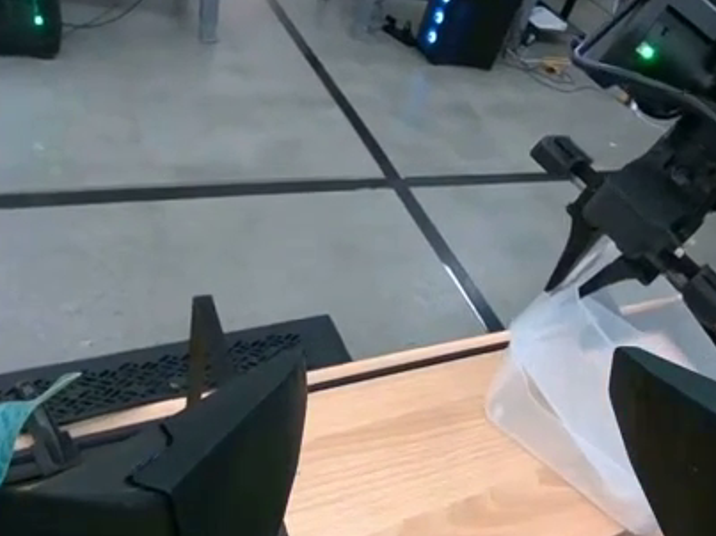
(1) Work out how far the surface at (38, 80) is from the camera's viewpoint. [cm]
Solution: 229.1
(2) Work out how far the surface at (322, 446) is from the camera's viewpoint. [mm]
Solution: 455
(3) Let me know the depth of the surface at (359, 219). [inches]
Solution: 85.0
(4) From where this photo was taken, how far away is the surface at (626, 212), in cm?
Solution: 35.4
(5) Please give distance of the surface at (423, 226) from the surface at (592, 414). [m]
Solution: 1.785
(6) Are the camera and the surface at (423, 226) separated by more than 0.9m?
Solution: Yes
